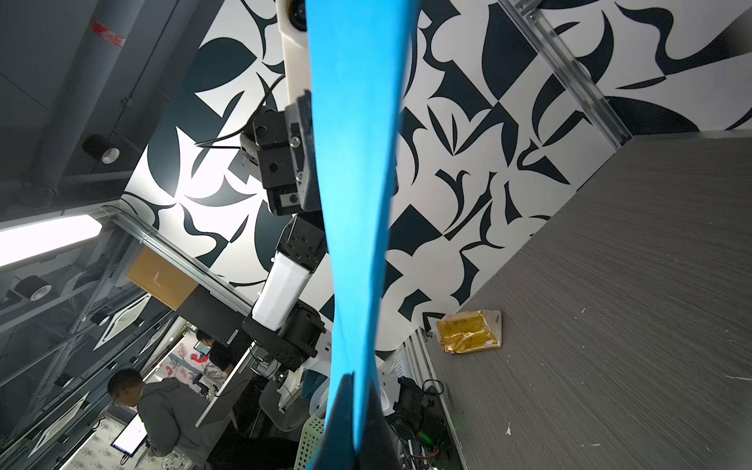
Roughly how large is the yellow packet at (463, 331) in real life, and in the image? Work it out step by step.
Actual size ≈ 15.6 cm
Opposite edges: (438, 336), (501, 326)
Size in pixels = √((501 - 438)² + (336 - 326)²) = 64 px
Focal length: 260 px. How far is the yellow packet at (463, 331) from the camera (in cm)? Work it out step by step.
Depth = focal length × actual size / size in pixels = 260 × 15.6 / 64 = 63.4 cm
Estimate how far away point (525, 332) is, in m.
0.549
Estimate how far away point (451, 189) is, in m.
0.722
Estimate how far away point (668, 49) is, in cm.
46.4
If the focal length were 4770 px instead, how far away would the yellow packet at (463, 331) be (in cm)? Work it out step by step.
Depth = focal length × actual size / size in pixels = 4770 × 15.6 / 64 = 1162.7 cm
